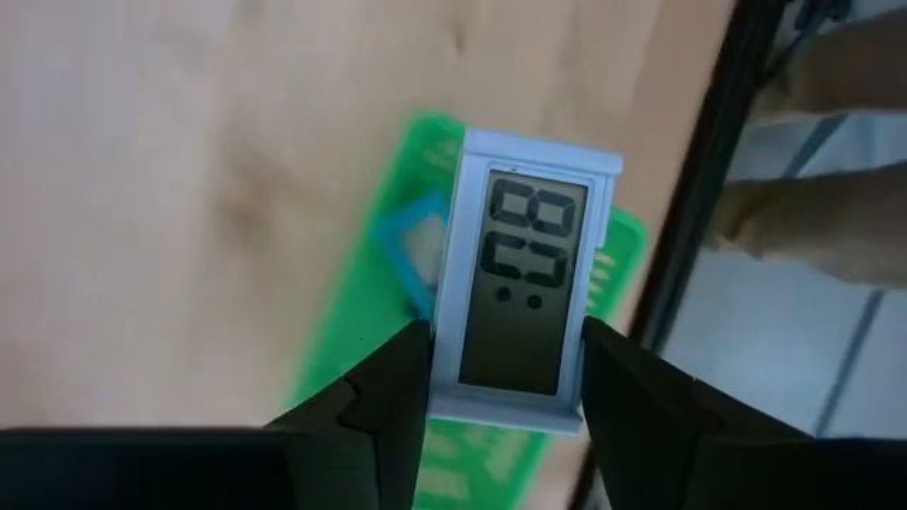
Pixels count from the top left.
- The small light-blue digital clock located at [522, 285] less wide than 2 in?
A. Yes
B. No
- A
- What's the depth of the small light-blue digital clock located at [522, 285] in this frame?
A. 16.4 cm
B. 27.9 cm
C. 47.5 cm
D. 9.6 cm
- D
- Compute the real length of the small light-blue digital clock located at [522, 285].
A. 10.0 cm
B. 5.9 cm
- B
